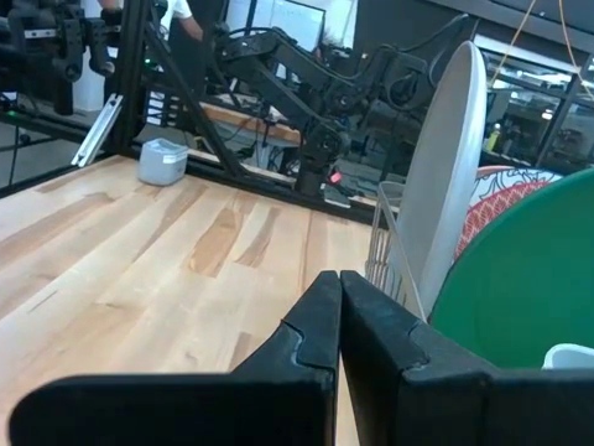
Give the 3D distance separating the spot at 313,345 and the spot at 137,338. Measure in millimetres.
303
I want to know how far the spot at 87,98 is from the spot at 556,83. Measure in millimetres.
4608
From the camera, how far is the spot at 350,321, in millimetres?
86
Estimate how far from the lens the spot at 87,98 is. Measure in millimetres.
749
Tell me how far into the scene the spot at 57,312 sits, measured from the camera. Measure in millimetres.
334
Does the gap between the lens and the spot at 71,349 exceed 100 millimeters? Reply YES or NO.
YES.
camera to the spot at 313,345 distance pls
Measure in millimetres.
66
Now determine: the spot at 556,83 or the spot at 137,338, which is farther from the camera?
spot at 556,83
